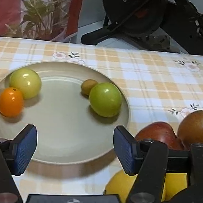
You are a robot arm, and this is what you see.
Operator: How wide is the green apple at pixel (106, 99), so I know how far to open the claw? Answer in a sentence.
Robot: It measures about 48 mm.
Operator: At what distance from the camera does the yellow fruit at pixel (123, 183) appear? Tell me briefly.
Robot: Approximately 208 mm.
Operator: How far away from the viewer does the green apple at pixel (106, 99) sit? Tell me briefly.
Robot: 317 mm.
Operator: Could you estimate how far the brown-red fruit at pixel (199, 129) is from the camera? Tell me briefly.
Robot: Somewhere near 267 mm.
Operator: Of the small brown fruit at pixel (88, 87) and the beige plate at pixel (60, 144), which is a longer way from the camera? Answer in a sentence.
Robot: The small brown fruit is the farther one.
